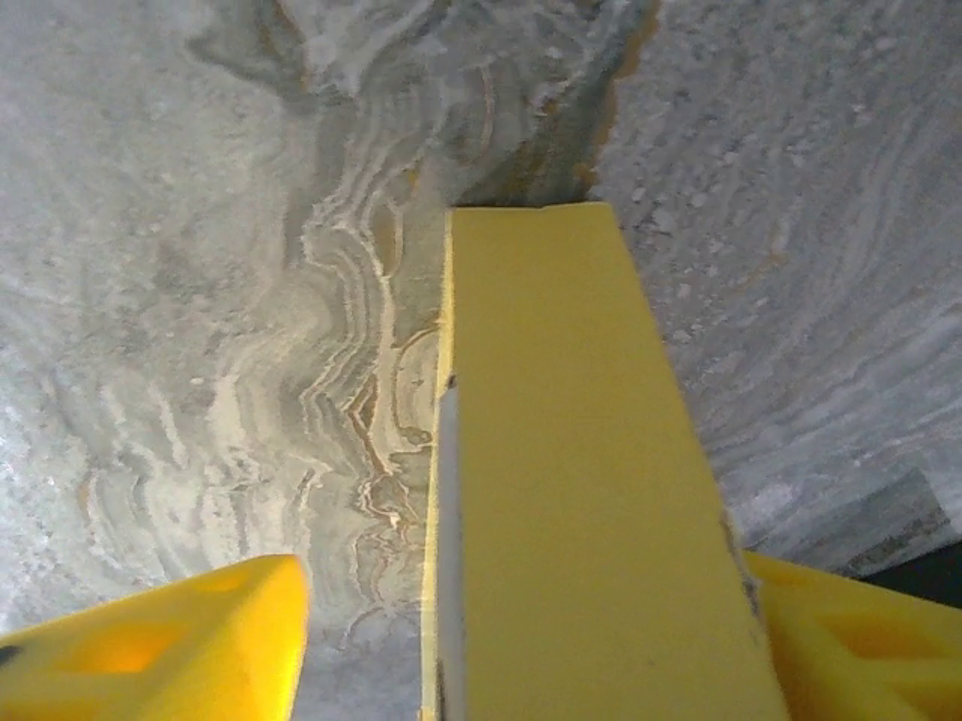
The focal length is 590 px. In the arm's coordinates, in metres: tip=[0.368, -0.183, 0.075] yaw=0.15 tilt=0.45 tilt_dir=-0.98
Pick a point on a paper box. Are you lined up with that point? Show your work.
Paper box: pixel (579, 497)
Where the gripper would land: (441, 323)
Error right in the image ≈ 0.009 m
Error up in the image ≈ 0.032 m, after correcting for the viewing angle (in raw pixels, the point is below the landing spot)
Image right, in the arm's axes = (cos(yaw), sin(yaw)) = (cos(0.15), sin(0.15)) = (0.989, 0.149)
Image up, in the arm's axes = (-sin(yaw), cos(yaw)) = (-0.149, 0.989)
Move = error right × image right + error up × image up = 0.009 × (0.989, 0.149) + 0.032 × (-0.149, 0.989) = (0.004, 0.033) m
Target = tip + move = (0.368, -0.183) + (0.004, 0.033) = (0.372, -0.150) m
Length of the move = √(0.004² + 0.033²) = 0.033 m
Lined up (within 0.02 m)? 0.033 ≥ 0.02, so no
